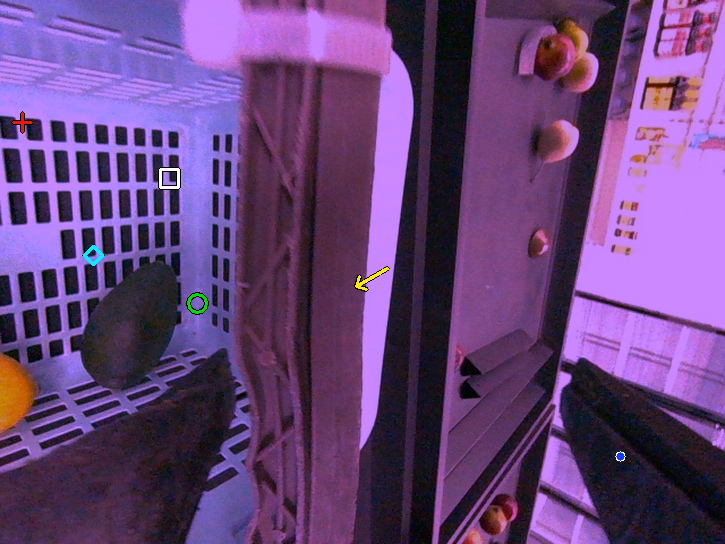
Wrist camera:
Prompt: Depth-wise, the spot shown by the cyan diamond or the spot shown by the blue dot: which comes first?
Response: the spot shown by the blue dot

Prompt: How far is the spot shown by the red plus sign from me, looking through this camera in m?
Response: about 0.282 m

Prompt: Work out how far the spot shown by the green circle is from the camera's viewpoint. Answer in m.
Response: about 0.408 m

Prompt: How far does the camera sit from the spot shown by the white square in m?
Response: about 0.363 m

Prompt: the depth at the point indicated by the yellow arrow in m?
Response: about 0.104 m

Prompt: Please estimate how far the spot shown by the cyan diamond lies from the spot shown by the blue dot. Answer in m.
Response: about 0.358 m

